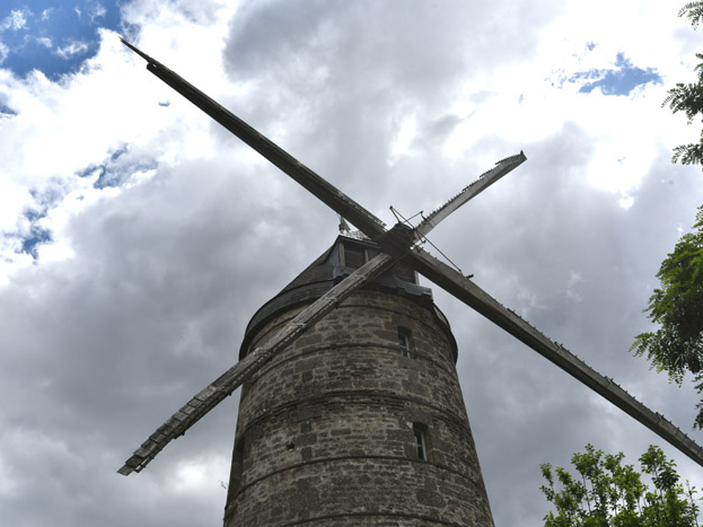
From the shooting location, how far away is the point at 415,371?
1235cm

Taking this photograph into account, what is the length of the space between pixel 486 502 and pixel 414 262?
5507mm

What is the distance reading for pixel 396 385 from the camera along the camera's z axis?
11.8 metres

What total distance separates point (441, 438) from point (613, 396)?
17.4 feet

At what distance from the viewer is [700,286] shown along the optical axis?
7.70m

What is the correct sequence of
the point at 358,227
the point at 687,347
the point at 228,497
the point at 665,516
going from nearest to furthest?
the point at 687,347
the point at 665,516
the point at 228,497
the point at 358,227

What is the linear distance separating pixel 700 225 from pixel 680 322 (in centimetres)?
135

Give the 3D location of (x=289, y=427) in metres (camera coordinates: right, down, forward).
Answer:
(-1.22, 3.22, 11.37)

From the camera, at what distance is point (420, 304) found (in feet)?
45.3

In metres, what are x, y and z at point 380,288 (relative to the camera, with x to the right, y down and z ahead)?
(0.67, 0.57, 13.29)

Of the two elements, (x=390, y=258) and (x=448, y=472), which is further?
(x=390, y=258)

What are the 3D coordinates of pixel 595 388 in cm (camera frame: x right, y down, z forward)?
(600, 308, 1438)

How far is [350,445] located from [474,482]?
289cm

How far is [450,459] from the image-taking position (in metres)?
11.5

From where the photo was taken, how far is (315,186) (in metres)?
13.7

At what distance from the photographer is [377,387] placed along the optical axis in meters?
11.7

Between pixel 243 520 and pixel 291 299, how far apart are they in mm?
4906

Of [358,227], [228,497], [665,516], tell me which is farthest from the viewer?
[358,227]

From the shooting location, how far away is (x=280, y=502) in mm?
10481

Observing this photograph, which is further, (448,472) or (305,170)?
(305,170)

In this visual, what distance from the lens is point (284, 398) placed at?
38.9 feet

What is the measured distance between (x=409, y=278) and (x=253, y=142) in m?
4.92
